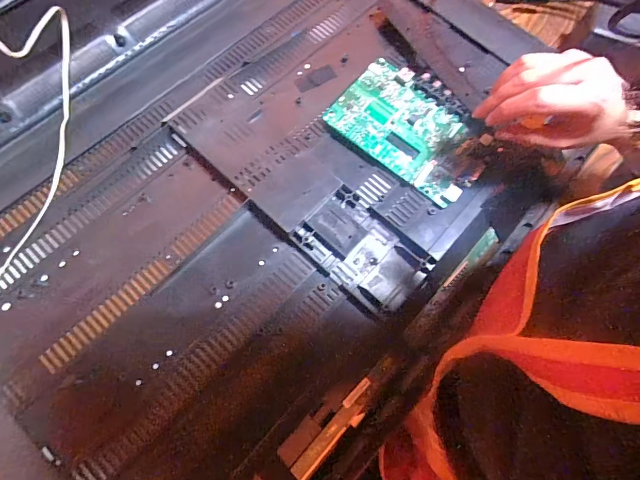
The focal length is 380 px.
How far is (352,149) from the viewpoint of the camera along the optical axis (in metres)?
0.366

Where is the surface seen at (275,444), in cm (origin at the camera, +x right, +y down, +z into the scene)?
(-3.3, 15.1, 28.2)

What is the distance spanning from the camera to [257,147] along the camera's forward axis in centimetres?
34.7

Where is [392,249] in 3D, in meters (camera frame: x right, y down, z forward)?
(0.064, 0.008, 0.339)

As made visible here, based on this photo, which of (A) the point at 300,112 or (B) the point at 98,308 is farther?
(A) the point at 300,112

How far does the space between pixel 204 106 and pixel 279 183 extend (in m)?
0.105

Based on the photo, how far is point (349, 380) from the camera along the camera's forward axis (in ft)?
1.015

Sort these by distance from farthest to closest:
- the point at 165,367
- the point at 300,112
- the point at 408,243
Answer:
the point at 300,112 > the point at 408,243 > the point at 165,367

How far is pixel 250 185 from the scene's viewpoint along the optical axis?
1.088ft

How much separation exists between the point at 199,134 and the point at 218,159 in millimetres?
30

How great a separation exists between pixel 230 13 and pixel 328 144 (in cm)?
20.6

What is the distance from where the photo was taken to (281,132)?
14.32 inches

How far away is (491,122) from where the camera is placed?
0.967ft

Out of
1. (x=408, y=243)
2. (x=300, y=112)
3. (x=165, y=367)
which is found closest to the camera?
(x=165, y=367)

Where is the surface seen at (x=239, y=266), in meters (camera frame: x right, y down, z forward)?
(-0.069, 0.022, 0.328)

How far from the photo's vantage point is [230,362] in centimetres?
29.8

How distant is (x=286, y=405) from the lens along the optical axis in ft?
0.962

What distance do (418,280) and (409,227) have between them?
0.050 metres

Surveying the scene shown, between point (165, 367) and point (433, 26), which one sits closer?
point (165, 367)

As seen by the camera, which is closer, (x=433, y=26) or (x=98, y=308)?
(x=98, y=308)

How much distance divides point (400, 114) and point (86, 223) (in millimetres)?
304

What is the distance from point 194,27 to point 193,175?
201 millimetres

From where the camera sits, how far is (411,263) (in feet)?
1.098
